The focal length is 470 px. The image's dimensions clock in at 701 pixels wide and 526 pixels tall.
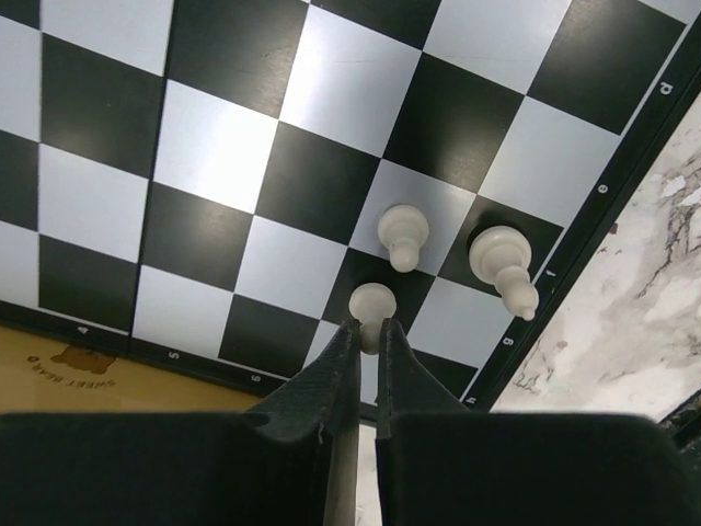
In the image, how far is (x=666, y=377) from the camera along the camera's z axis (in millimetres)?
193

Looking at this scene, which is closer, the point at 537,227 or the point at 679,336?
the point at 537,227

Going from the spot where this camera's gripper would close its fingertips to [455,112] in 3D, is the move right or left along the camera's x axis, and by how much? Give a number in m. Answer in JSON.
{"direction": "right", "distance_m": 0.023}

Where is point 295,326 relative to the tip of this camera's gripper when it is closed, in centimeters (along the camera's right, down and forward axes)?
(-2.7, 0.2, 2.5)

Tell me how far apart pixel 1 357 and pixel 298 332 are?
4.03 inches

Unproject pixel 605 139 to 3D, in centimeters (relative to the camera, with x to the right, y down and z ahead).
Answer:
(7.5, -3.6, 13.2)

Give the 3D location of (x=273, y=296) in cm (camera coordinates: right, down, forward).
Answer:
(-2.6, 1.2, 16.8)

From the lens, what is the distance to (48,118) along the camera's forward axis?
0.473ft

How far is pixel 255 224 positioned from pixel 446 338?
78 millimetres

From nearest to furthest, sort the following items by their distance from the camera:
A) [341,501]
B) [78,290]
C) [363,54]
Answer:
[341,501]
[363,54]
[78,290]

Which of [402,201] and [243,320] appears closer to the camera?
[402,201]

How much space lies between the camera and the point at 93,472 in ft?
0.108

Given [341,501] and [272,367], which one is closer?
[341,501]

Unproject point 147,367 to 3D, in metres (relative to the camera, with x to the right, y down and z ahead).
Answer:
(-0.078, 0.040, 0.190)

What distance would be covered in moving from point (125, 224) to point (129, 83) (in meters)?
0.044

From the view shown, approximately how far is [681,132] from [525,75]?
0.208 ft

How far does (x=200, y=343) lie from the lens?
18.1 centimetres

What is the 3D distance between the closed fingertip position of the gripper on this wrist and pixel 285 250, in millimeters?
39

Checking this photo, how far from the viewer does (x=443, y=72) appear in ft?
0.421

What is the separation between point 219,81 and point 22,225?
8.4cm

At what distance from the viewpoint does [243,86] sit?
0.135 meters

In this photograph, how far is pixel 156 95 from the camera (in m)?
0.138

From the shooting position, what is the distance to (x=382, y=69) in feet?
0.424

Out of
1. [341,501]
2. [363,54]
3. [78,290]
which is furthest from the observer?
[78,290]

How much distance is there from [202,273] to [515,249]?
0.104 metres

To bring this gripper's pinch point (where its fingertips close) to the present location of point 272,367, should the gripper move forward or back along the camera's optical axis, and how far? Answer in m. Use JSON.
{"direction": "forward", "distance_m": 0.035}

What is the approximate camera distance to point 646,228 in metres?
0.162
